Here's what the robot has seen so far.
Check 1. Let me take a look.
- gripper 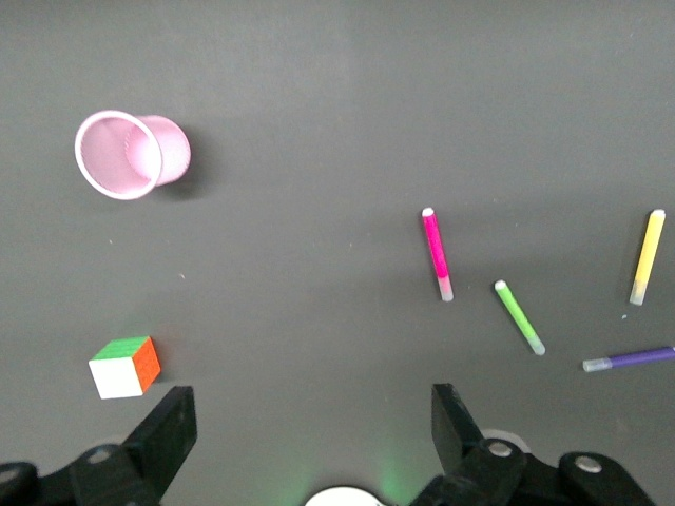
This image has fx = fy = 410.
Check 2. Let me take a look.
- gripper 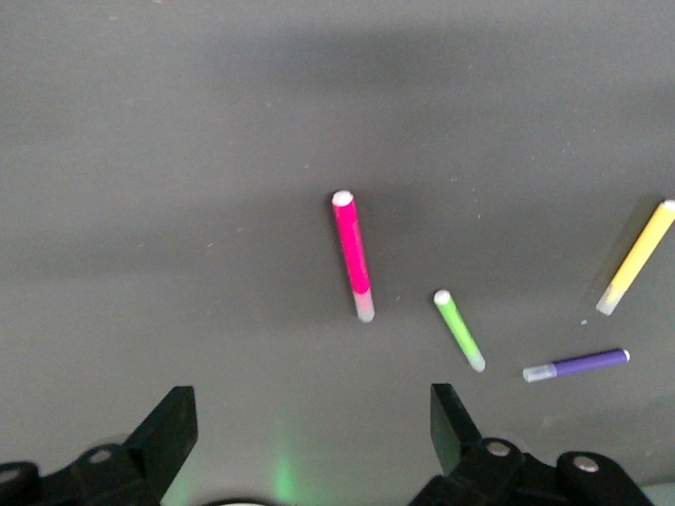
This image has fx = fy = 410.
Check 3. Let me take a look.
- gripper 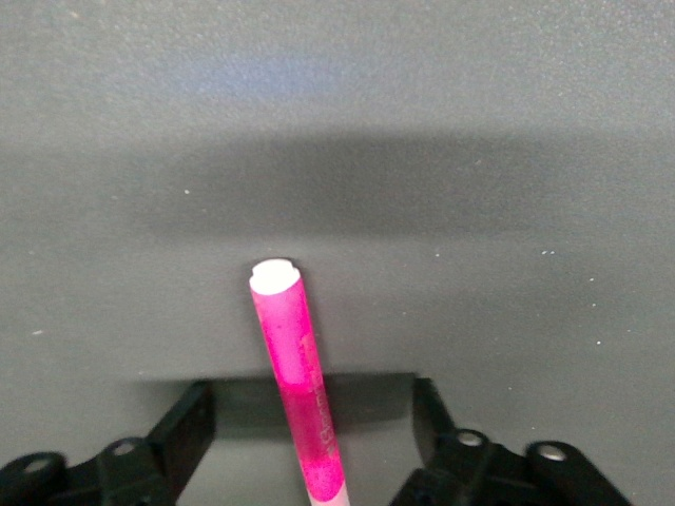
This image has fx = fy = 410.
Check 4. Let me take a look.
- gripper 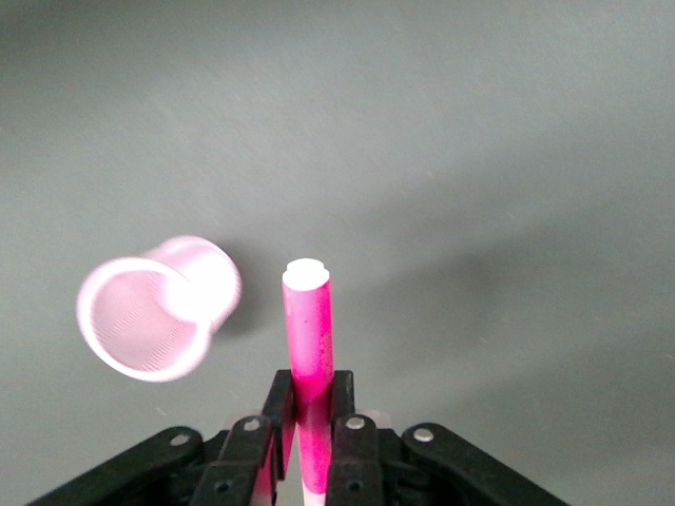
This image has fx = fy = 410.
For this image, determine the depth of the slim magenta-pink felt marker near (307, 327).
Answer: approximately 0.132 m
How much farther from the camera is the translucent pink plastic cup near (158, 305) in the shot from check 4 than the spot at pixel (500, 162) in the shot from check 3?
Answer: 0.237 m
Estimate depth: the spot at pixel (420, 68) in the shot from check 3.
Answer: approximately 0.110 m
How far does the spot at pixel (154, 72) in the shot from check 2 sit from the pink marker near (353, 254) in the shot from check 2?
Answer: approximately 0.186 m
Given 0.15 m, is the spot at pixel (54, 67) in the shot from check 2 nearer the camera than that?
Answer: no
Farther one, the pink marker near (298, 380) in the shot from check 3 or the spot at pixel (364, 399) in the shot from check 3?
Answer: the spot at pixel (364, 399) in the shot from check 3
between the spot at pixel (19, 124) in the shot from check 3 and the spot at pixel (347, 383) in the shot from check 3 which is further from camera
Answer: the spot at pixel (347, 383) in the shot from check 3
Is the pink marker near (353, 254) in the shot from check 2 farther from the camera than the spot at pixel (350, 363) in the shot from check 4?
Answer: no
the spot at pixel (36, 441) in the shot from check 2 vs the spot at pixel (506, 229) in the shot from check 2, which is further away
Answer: the spot at pixel (36, 441) in the shot from check 2
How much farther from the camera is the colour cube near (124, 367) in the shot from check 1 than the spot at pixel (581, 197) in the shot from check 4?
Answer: 0.202 m
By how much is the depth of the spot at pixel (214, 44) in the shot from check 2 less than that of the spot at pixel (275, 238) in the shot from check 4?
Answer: 0.127 m
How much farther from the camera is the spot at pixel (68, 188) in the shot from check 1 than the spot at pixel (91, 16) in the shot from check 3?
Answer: 0.434 m
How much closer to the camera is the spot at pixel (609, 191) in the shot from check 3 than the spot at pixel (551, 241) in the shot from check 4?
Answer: 0.233 m
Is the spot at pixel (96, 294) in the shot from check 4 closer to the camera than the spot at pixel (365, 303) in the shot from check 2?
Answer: yes
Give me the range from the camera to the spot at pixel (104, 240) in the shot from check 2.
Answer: approximately 0.303 m
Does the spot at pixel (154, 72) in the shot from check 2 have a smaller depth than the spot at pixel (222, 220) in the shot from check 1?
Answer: yes
